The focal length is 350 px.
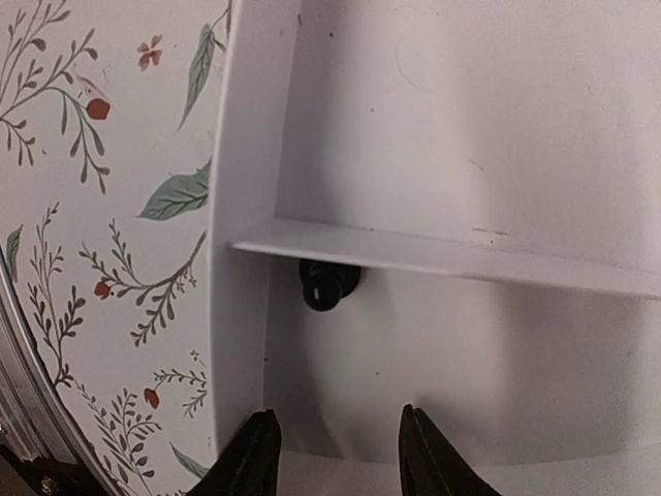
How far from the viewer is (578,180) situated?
83 millimetres

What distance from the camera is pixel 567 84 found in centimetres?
7.8

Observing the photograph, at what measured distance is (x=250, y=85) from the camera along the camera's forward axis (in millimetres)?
74

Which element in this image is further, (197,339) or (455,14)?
(197,339)

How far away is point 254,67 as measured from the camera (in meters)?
0.074

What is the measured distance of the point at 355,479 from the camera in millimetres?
109

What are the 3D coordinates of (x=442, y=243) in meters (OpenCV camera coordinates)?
(0.029, -0.001, 0.088)

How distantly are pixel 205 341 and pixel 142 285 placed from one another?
0.027 m

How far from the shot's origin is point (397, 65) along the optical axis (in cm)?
8.2

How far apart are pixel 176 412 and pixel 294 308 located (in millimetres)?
66

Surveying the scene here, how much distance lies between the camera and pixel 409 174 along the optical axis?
8.7 cm

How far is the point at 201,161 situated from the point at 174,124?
1.5 cm

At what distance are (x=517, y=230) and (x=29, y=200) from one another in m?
0.169

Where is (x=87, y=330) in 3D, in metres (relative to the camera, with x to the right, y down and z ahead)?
(-0.092, 0.032, 0.108)

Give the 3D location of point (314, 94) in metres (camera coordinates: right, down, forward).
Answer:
(-0.005, -0.039, 0.085)

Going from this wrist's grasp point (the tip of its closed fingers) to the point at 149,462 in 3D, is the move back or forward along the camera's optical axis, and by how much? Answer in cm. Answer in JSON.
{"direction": "forward", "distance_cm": 2.7}

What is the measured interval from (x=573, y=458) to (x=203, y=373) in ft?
0.478

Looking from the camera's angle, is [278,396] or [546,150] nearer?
[546,150]

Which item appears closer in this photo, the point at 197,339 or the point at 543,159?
the point at 543,159

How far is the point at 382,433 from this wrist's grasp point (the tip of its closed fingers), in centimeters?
2.1

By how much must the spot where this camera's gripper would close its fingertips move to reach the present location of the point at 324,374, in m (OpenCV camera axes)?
(-0.004, -0.014, 0.008)

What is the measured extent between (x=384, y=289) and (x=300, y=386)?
4.1cm

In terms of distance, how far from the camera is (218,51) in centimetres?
8.6

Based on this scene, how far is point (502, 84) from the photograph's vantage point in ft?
0.263

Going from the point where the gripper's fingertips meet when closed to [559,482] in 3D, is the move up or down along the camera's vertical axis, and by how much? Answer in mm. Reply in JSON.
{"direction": "down", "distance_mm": 46}
